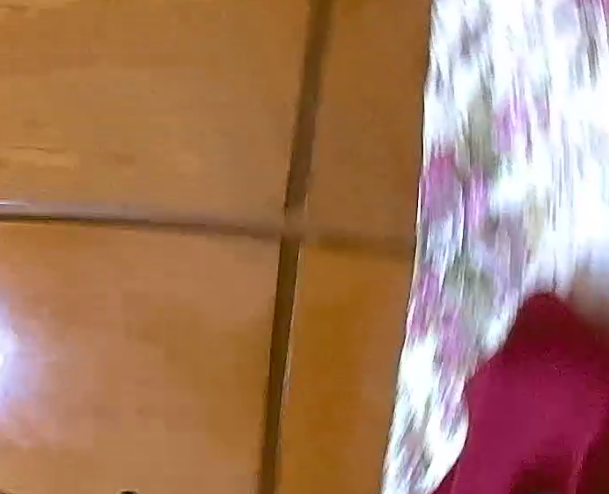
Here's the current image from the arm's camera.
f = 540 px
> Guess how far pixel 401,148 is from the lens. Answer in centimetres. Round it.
58
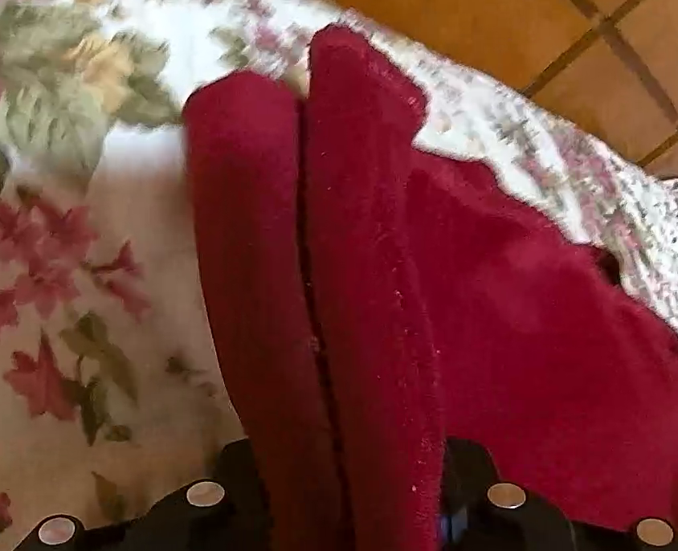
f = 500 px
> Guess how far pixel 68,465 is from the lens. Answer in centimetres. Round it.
10
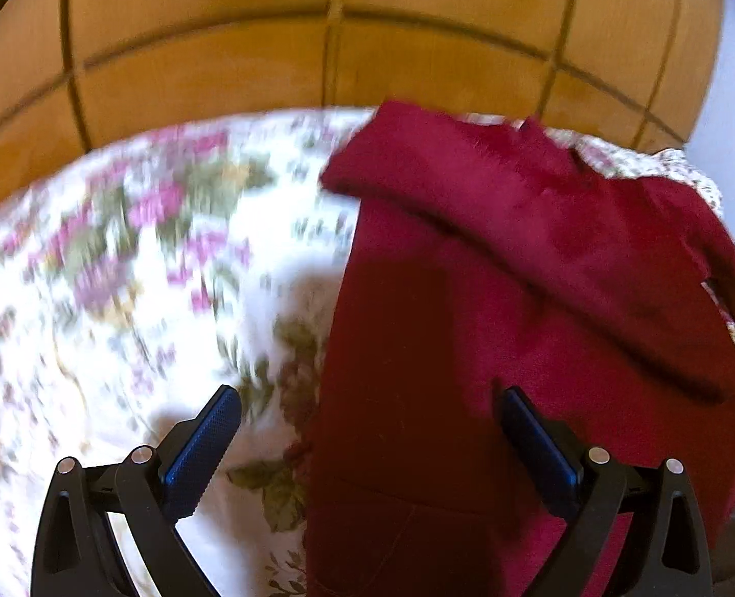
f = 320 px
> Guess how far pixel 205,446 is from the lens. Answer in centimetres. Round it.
8
